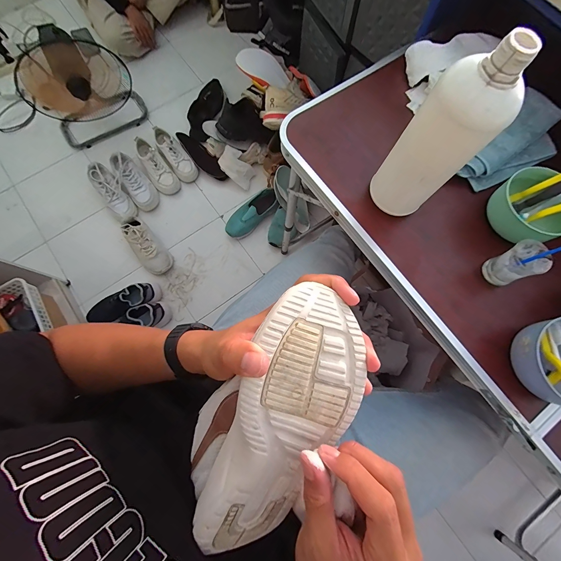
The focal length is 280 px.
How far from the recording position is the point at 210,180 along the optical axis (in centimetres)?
111.1

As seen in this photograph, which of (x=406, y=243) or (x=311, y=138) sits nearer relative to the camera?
(x=406, y=243)

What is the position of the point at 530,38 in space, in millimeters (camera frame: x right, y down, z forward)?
(209, -202, 233)

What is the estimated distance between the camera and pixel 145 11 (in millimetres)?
1171

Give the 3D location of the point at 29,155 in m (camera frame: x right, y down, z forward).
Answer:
(-0.991, -0.494, 1.102)

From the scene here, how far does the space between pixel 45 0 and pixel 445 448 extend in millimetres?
2228

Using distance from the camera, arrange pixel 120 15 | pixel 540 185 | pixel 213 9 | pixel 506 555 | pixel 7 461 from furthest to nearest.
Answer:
1. pixel 213 9
2. pixel 120 15
3. pixel 506 555
4. pixel 540 185
5. pixel 7 461

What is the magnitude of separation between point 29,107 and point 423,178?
60.74 inches

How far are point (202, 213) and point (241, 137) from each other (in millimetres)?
315

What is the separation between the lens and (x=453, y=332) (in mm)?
411

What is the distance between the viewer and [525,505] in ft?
2.745

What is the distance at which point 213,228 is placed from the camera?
1.079 m

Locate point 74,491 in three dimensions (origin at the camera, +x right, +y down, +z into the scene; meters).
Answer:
(-0.148, 0.152, 0.201)

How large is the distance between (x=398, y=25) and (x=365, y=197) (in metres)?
0.576

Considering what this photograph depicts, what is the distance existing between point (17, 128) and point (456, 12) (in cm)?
151.4

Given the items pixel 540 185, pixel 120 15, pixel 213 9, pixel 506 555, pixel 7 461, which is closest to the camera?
pixel 7 461

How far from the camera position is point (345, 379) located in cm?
21.7

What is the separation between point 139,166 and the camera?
1090 mm

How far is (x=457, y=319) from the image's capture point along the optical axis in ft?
1.353

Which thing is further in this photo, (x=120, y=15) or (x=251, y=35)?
(x=251, y=35)

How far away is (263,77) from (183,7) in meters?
0.782

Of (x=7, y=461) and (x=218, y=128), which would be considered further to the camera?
(x=218, y=128)

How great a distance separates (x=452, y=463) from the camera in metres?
0.416
